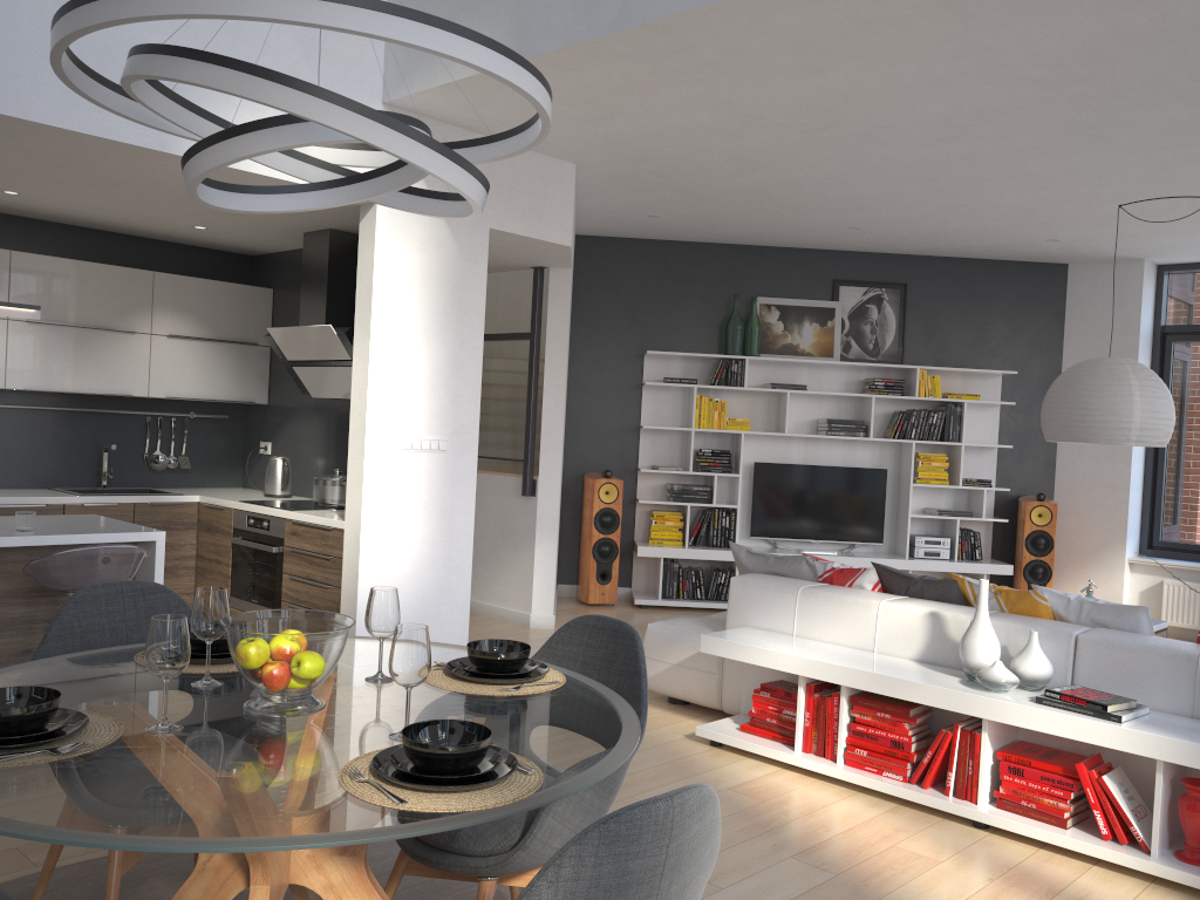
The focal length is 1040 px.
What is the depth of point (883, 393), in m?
8.503
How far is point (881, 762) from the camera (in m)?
4.216
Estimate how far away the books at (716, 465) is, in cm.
849.1
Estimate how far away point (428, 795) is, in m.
1.847
